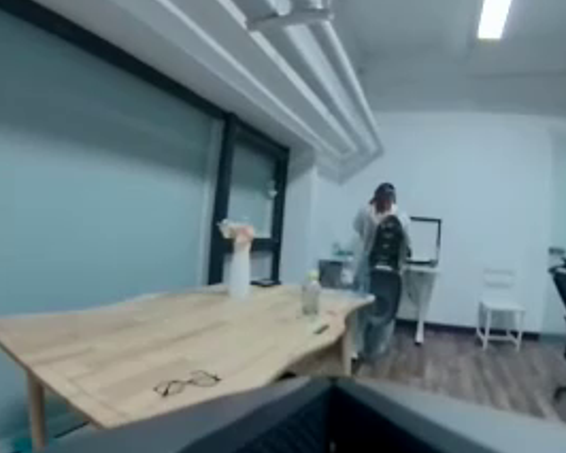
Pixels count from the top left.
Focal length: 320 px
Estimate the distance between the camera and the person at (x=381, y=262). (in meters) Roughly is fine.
2.4 m
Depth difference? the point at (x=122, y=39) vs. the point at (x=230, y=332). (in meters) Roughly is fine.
0.3 m
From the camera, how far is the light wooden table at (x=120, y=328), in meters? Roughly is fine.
0.9 m
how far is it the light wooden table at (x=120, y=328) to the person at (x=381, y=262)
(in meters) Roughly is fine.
2.0 m
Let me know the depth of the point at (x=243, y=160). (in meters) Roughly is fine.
2.5 m
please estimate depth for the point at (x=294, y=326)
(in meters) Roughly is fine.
1.0 m
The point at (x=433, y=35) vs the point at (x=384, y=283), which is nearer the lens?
the point at (x=384, y=283)
